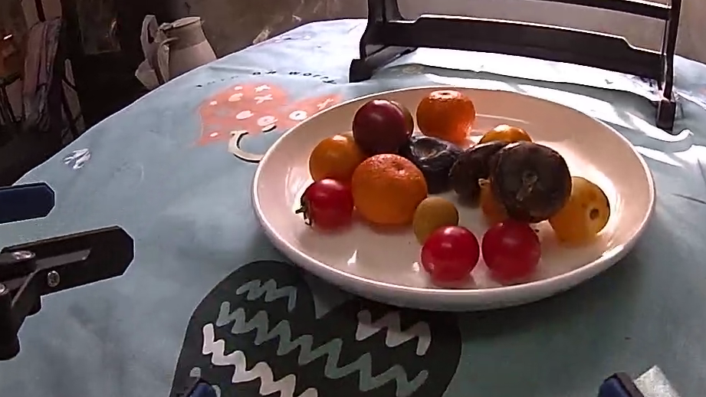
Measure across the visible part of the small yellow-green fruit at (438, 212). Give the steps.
True span ≈ 2.7 cm
Endpoints: (412, 228), (454, 204)
Span in the image = √((454 - 412)² + (228 - 204)²) = 48 px
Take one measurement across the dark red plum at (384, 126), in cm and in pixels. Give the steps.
True span ≈ 3.8 cm
Endpoints: (352, 128), (407, 125)
Span in the image = √((407 - 352)² + (128 - 125)²) = 55 px
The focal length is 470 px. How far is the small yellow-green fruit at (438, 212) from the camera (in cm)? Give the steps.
Distance from the camera = focal length · true span / span in the image = 470 · 2.7 / 48 = 26.4 cm
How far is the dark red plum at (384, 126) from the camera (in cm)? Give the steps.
Distance from the camera = focal length · true span / span in the image = 470 · 3.8 / 55 = 32.5 cm
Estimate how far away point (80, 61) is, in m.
1.460
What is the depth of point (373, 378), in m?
0.210
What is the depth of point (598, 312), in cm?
22.7
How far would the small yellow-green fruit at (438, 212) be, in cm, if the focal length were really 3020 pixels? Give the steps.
Distance from the camera = focal length · true span / span in the image = 3020 · 2.7 / 48 = 169.9 cm
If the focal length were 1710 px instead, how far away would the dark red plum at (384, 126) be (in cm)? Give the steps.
Distance from the camera = focal length · true span / span in the image = 1710 · 3.8 / 55 = 118.1 cm
